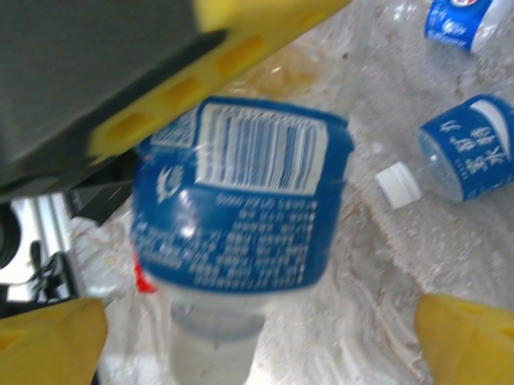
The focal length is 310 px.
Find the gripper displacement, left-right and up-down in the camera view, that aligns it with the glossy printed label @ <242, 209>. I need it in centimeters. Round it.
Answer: Left 0 centimetres / up 4 centimetres.
